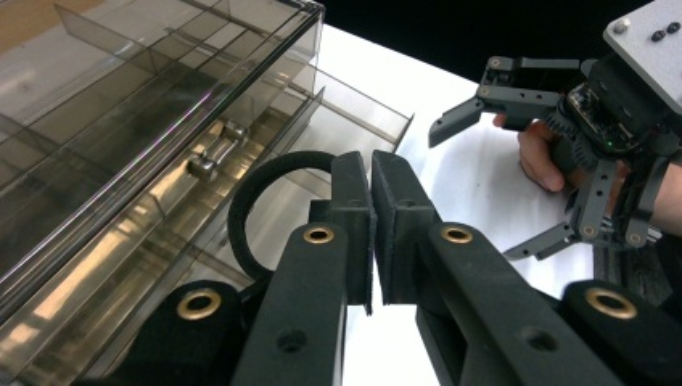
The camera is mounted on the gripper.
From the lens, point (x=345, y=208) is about three inches away.
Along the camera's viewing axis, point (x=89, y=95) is seven inches out.
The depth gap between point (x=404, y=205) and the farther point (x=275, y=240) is six inches.
